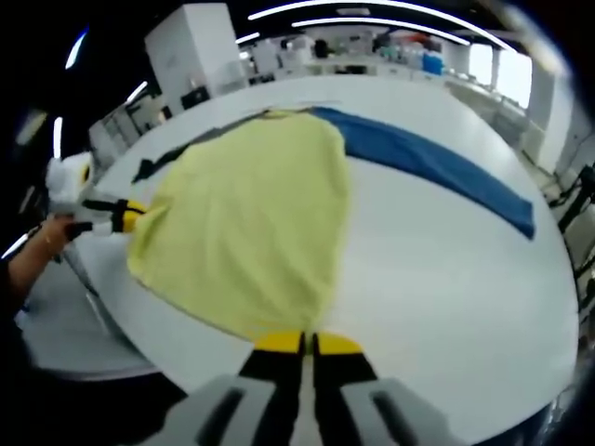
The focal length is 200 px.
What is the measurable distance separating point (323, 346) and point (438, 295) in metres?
0.09

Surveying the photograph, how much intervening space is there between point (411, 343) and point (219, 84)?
318.8 centimetres

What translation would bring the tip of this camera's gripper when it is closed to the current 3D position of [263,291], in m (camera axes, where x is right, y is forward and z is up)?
(-0.040, 0.007, 0.018)

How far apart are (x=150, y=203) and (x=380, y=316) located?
357 millimetres

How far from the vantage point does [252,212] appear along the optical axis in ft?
0.59

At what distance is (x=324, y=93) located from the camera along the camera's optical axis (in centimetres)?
44.6

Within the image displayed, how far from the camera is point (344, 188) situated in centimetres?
17.4

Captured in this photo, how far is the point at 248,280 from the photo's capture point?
0.14 m

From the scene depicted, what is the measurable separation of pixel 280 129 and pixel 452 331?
32.6 centimetres

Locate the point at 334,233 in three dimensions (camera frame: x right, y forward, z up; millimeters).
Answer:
(23, 151, 4)

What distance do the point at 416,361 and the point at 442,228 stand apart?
107 millimetres

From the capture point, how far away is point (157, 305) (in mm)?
146

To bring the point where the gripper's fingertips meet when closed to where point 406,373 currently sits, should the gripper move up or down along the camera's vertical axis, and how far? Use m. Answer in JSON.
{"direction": "down", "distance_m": 0.028}

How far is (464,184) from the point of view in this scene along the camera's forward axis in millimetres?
163

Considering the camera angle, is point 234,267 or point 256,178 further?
point 256,178

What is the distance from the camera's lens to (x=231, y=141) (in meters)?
0.28

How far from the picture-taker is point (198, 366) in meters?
0.11

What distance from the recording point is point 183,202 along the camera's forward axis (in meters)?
0.22

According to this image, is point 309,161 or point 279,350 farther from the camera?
point 309,161

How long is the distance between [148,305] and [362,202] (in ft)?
0.78

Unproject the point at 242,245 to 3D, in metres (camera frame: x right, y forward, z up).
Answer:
(-0.052, 0.160, -0.006)

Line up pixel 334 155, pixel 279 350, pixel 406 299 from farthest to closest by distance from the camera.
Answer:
pixel 334 155, pixel 406 299, pixel 279 350

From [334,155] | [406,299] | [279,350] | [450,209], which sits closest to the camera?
[279,350]

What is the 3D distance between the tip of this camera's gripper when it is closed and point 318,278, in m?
0.03

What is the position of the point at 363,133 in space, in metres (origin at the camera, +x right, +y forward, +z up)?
(0.088, 0.248, 0.156)

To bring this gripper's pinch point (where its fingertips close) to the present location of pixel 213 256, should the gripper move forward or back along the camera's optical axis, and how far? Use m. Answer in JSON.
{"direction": "forward", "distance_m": 0.032}

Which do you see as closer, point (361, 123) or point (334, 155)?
point (334, 155)
